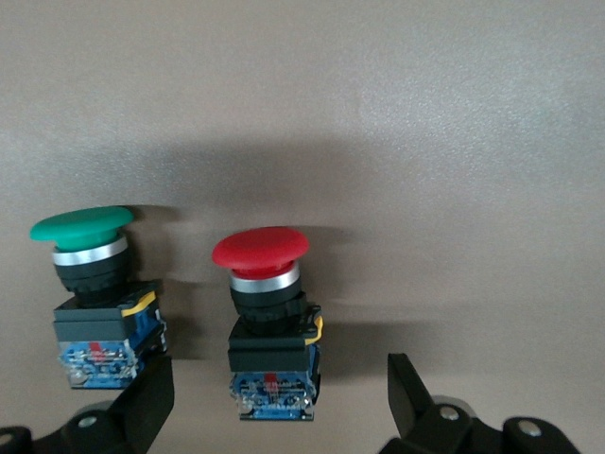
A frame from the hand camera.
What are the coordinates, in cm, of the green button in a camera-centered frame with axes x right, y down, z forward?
(-8.8, 0.0, 14.9)

